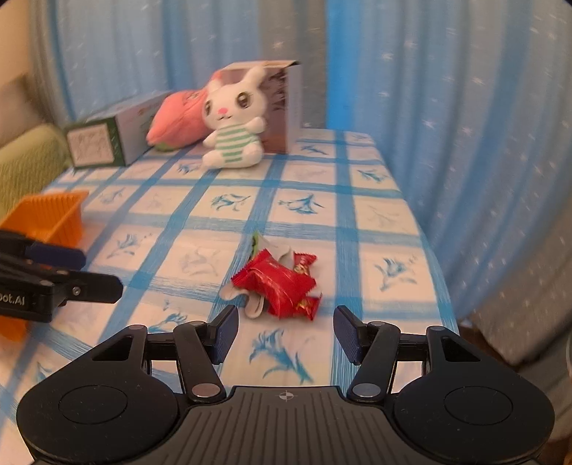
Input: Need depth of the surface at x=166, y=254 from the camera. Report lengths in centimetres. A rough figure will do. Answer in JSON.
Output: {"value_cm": 33}
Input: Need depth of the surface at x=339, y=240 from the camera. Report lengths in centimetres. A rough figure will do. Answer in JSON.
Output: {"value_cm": 34}
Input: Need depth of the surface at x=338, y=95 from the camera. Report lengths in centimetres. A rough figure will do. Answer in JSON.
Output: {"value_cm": 66}
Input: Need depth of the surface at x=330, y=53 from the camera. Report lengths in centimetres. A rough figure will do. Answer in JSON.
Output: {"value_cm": 59}
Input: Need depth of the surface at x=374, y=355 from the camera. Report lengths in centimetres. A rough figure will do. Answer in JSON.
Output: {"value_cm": 7}
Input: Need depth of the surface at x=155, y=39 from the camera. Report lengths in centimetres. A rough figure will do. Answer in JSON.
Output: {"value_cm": 67}
